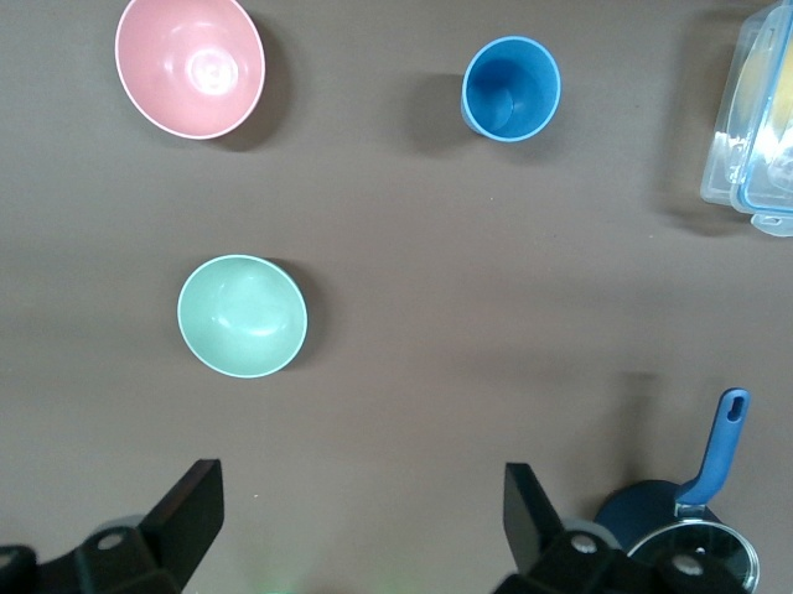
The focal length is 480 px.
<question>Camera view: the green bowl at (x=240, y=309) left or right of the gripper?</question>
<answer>left</answer>
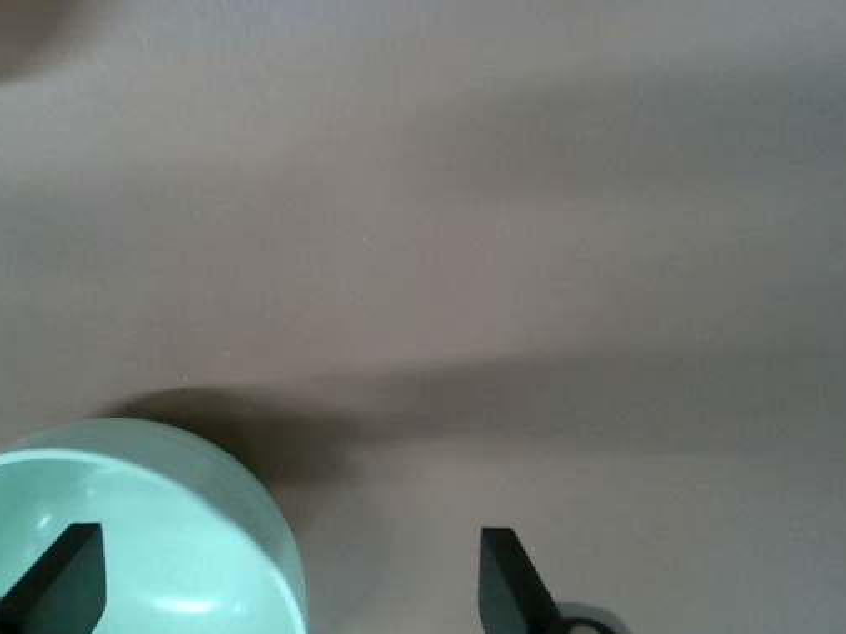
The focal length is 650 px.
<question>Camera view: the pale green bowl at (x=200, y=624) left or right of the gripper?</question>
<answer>left</answer>
